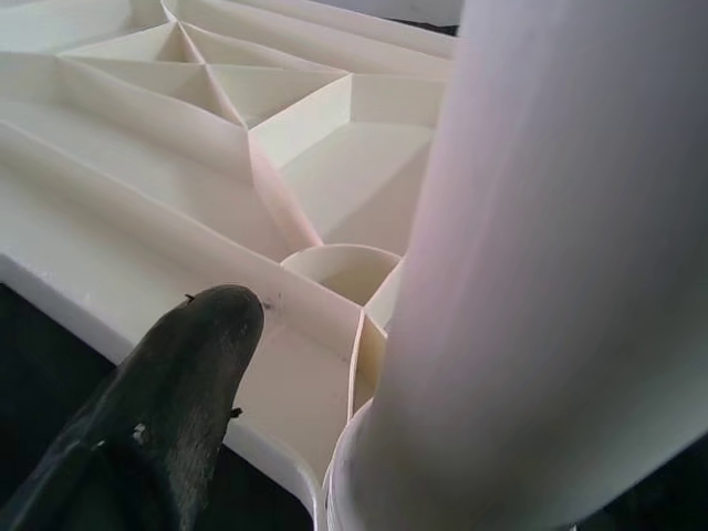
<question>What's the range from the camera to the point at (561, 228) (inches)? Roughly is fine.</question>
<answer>2 inches</answer>
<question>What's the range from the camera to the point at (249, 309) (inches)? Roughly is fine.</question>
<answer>3 inches</answer>
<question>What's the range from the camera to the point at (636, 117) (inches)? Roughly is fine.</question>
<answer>2 inches</answer>
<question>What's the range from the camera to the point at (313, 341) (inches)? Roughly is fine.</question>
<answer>5 inches</answer>
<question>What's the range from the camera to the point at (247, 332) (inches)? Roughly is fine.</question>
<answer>3 inches</answer>
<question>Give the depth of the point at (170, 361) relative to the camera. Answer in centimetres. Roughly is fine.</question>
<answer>6 centimetres</answer>
